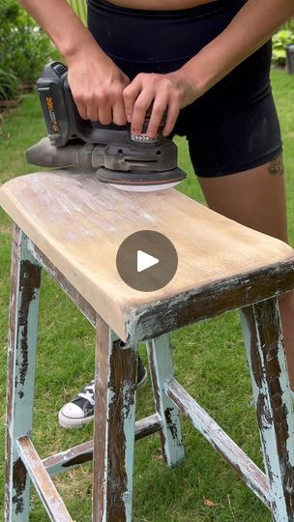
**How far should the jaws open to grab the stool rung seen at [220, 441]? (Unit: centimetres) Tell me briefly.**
3cm, roughly.

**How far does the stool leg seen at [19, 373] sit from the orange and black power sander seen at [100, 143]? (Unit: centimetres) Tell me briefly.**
Straight line: 41cm.

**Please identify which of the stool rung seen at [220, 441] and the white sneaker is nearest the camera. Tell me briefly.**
That would be the stool rung.

